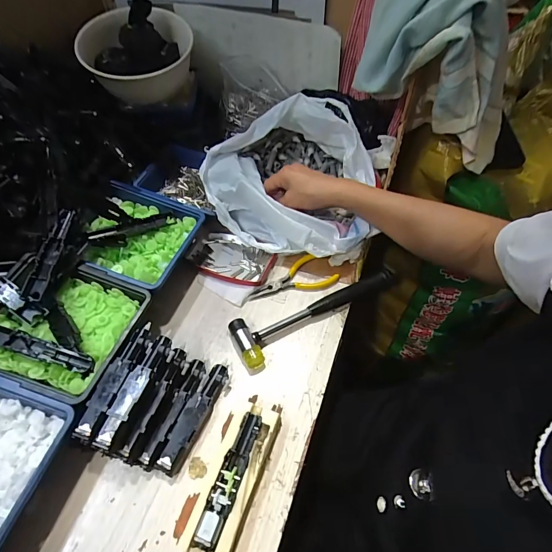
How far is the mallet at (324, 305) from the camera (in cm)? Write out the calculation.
Edge pixels: (237, 349), (396, 279)
Actual span ≈ 22.5 cm
Span in pixels = √((396 − 237)² + (349 − 279)²) = 174 px
Focal length ≈ 360 px
Depth = focal length × actual span ÷ span in pixels = 360 × 22.5 ÷ 174 = 46.6 cm
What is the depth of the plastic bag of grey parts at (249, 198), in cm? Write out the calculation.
Edge pixels: (198, 172), (375, 172)
Actual span ≈ 26.0 cm
Span in pixels = 375 − 198 = 177 px
Depth = focal length × actual span ÷ span in pixels = 360 × 26.0 ÷ 177 = 52.9 cm
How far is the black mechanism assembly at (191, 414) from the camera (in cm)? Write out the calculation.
Edge pixels: (224, 366), (163, 472)
Actual span ≈ 13.4 cm
Span in pixels = √((224 − 163)² + (472 − 366)²) = 122 px
Depth = focal length × actual span ÷ span in pixels = 360 × 13.4 ÷ 122 = 39.5 cm
